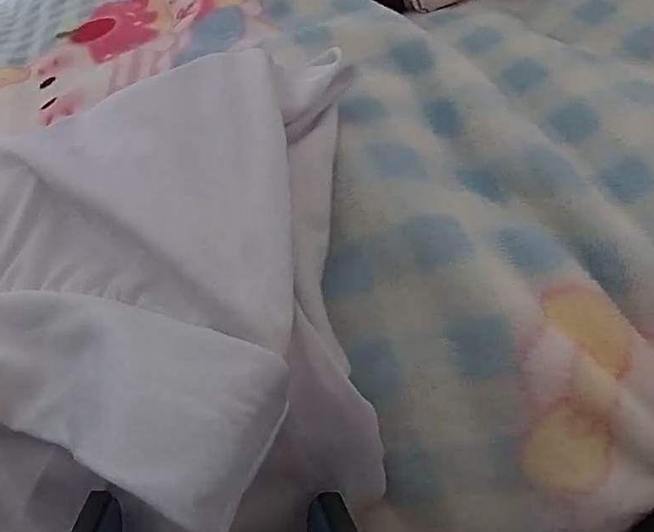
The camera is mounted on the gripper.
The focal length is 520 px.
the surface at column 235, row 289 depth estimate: 0.108 m
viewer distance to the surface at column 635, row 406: 0.114 m
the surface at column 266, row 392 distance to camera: 0.094 m
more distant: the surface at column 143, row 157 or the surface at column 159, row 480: the surface at column 143, row 157
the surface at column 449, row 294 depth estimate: 0.128 m
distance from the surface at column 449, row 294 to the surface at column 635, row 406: 0.058 m
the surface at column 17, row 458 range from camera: 0.108 m
